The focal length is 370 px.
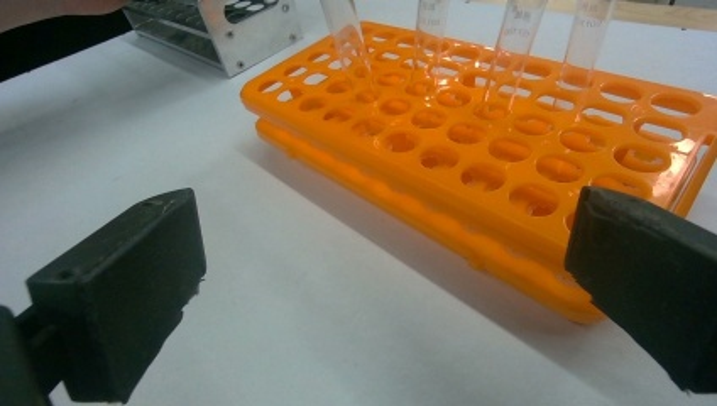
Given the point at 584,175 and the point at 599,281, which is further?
the point at 584,175

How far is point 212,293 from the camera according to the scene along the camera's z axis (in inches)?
7.71

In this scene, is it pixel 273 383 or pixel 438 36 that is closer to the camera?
pixel 273 383

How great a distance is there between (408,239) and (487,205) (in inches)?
2.48

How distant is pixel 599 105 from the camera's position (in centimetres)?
17.9

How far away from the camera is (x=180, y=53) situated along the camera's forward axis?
1.426 feet

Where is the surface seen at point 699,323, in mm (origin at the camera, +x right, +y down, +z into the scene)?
(56, 20, 60)

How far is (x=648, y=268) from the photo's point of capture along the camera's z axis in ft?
0.220

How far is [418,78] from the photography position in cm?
21.8

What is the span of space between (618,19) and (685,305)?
43.2 cm

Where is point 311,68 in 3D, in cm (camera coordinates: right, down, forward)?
(-3.2, -9.2, 25.2)

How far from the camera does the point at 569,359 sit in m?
0.147

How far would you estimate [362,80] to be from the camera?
0.227 metres

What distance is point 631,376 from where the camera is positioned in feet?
0.456

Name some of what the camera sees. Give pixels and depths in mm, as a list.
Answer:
- orange rack [474,142]: 178 mm

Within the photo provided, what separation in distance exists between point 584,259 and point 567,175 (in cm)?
8.6

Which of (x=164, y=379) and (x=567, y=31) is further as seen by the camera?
(x=567, y=31)

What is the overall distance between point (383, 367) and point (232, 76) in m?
0.323
